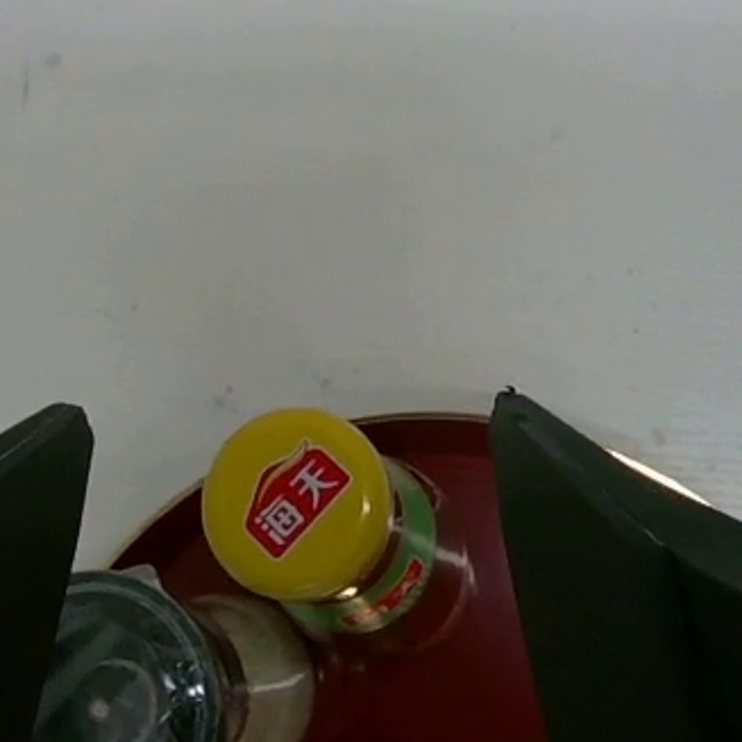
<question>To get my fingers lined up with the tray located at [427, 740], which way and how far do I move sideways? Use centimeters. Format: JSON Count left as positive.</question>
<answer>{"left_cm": -4.3}</answer>
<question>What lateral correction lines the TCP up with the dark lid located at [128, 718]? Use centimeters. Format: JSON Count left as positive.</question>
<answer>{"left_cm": 3.7}</answer>
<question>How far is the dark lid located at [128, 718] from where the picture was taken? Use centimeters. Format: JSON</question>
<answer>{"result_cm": 19.8}</answer>
